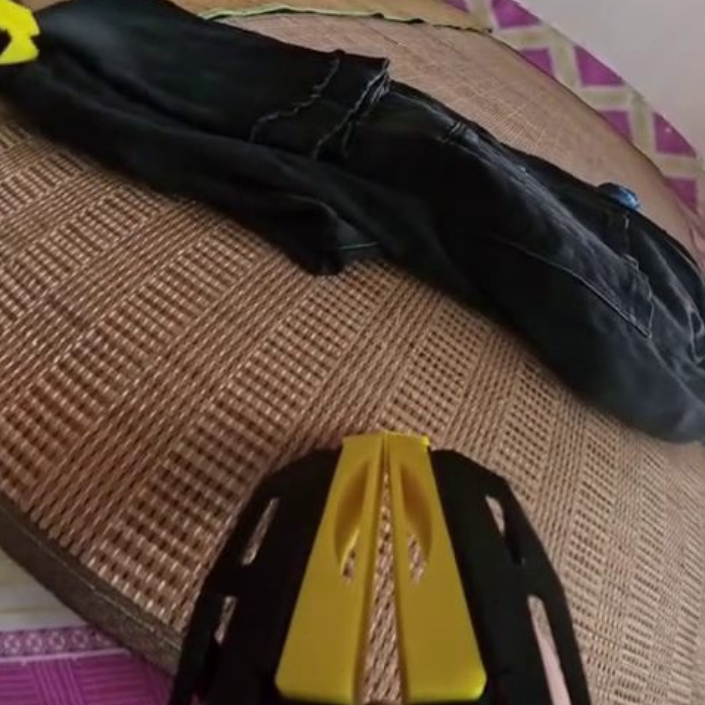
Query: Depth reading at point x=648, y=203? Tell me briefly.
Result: 43.0 inches from the camera.
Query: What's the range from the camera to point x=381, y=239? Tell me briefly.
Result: Estimated at 13.6 inches.
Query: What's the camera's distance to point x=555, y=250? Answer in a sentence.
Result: The camera is 13.5 inches from point x=555, y=250.
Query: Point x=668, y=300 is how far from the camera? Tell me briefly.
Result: Depth: 16.0 inches.
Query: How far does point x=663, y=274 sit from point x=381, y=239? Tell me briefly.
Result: Straight line: 14.2 inches.
